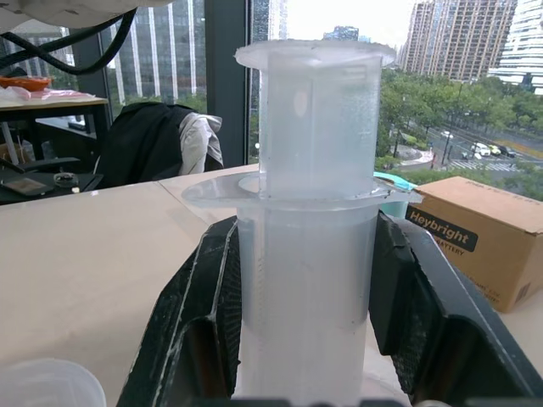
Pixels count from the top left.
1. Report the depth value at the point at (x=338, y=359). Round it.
~4 inches
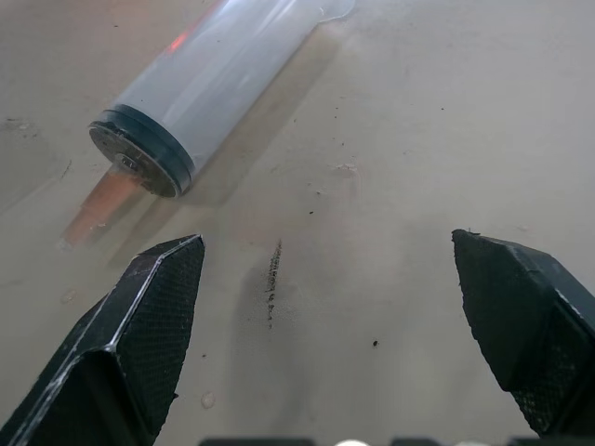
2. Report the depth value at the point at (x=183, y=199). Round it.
~5 inches
